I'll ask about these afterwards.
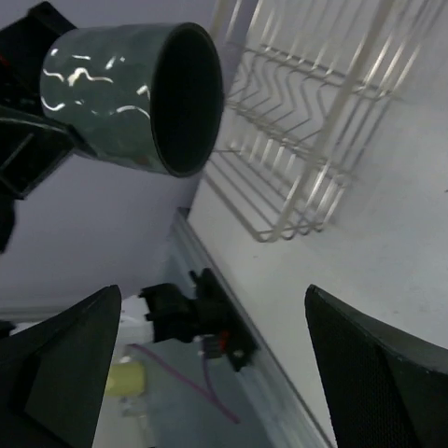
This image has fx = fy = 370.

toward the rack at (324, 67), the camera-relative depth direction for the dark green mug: farther
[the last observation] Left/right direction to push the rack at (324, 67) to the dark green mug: left.
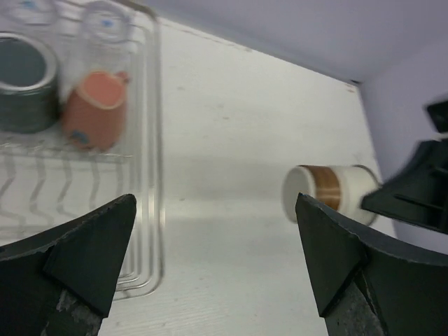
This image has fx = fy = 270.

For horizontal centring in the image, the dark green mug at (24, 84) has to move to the right.
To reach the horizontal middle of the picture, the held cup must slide left.
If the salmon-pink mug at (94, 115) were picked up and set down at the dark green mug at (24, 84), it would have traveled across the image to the left.
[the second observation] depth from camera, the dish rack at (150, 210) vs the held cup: farther
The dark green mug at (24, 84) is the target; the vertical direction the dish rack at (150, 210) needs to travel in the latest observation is up.
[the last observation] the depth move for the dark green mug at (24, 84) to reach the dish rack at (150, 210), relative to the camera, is farther
